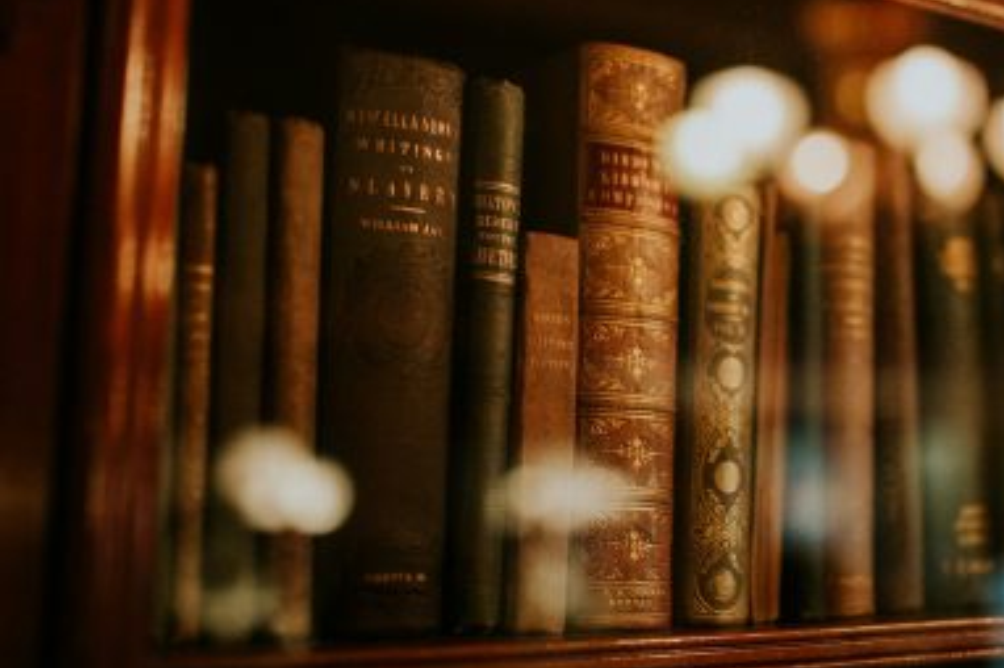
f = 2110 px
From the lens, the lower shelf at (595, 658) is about 81.1 centimeters away.
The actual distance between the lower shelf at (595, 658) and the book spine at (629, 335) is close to 13.6 centimeters.
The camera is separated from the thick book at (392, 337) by 81.7 centimeters.
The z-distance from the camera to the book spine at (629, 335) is 87.1 centimeters.
